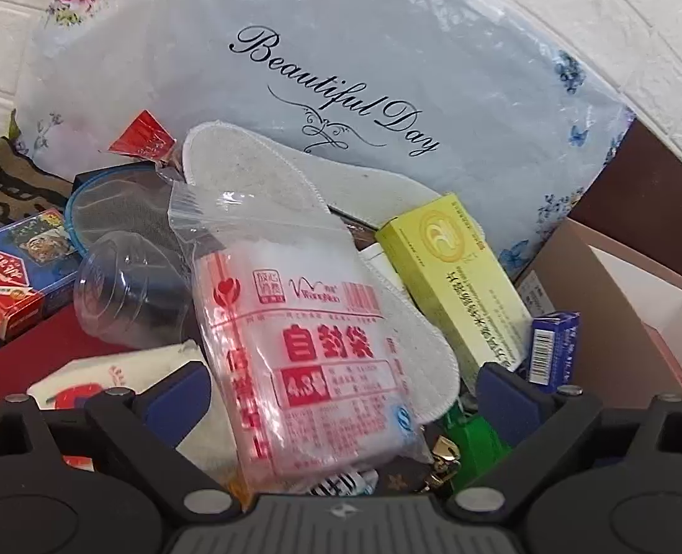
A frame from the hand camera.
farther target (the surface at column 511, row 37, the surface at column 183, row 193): surface at column 511, row 37
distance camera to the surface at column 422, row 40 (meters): 0.29
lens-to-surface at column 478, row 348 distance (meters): 0.26
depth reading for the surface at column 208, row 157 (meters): 0.26
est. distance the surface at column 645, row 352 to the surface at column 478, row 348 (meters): 0.13
